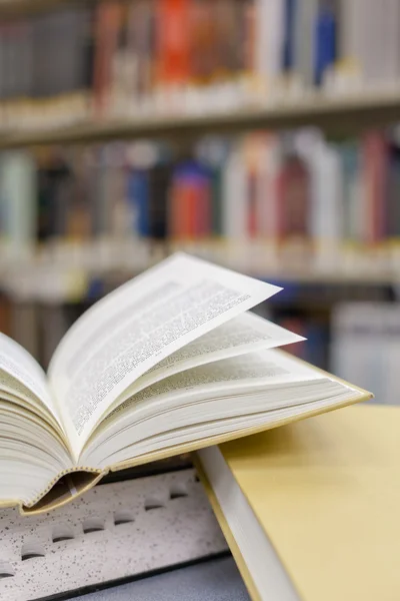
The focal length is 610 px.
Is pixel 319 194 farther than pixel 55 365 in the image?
Yes

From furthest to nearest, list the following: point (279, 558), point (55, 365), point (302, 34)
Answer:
point (302, 34), point (55, 365), point (279, 558)

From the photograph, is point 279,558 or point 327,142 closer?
point 279,558

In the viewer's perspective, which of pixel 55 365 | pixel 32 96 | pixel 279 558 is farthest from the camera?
pixel 32 96

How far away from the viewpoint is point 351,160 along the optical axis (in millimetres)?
1341

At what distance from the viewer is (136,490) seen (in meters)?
0.41

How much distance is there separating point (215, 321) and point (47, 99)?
1394 mm

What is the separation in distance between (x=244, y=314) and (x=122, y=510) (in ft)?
0.64

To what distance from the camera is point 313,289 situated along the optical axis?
1.67 m

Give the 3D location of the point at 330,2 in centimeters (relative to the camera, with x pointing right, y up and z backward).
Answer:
(28, 64, -133)

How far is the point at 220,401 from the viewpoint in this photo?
38cm

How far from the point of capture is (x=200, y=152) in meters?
1.83

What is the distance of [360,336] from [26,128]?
1026mm

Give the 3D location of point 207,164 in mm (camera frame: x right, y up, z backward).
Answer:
(18, 331, -1496)

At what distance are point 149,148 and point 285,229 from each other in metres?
0.62

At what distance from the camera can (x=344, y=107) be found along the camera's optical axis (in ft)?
4.48

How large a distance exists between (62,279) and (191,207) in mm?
404

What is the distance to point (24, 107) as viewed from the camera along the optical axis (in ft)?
5.37

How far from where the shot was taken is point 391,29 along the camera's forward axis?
127 cm

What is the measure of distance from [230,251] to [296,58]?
0.45 m

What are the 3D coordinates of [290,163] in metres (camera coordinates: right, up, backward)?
(0.20, 0.31, -1.38)

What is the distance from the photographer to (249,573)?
338mm

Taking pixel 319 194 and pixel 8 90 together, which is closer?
pixel 319 194
